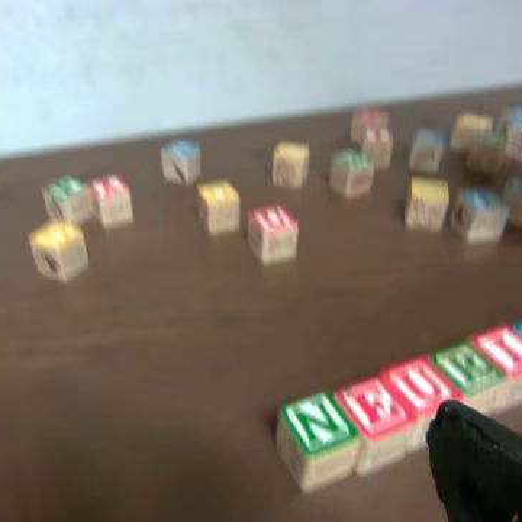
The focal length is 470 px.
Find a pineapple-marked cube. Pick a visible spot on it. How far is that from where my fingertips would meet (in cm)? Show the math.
Where the fingertips would meet: at (193, 428), depth: about 9.5 cm
Pineapple-marked cube: at (57, 239), depth: about 35.7 cm
Forward = object depth - fingertip depth = 35.7 - 9.5 = 26.2 cm
Right of the fingertips: about -10.6 cm
Down from the fingertips: about -5.1 cm
Total distance = sqrt(forward^2 + right^2 + down^2) = sqrt(26.2^2 + (-10.6)^2 + (-5.1)^2) = 28.7 cm
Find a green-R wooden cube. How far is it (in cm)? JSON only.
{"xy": [460, 361], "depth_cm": 25.2}
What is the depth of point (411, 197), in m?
0.40
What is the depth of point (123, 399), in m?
0.28
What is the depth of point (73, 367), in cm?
29.7
